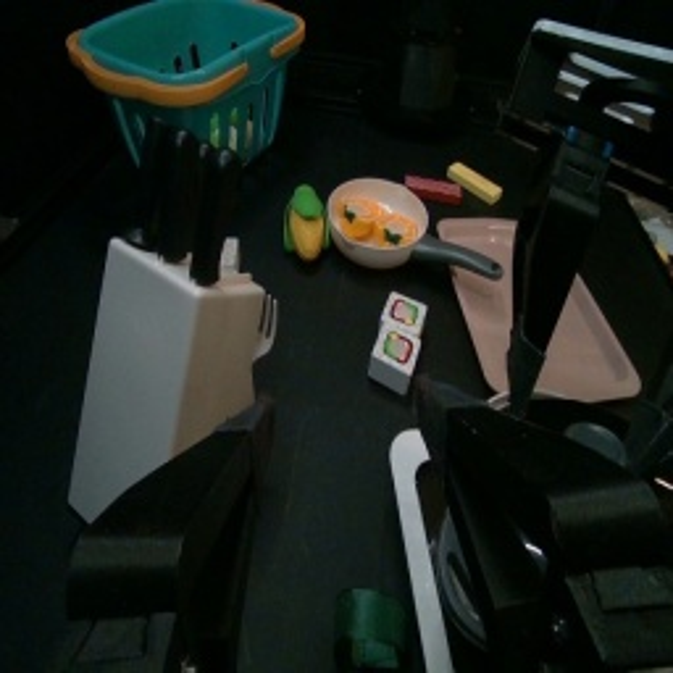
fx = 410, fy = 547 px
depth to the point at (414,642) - 256 millimetres
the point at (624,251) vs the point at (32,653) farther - the point at (624,251)
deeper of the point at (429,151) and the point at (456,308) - the point at (429,151)
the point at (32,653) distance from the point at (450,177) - 600 millimetres
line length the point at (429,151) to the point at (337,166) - 156 millimetres
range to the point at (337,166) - 602 millimetres
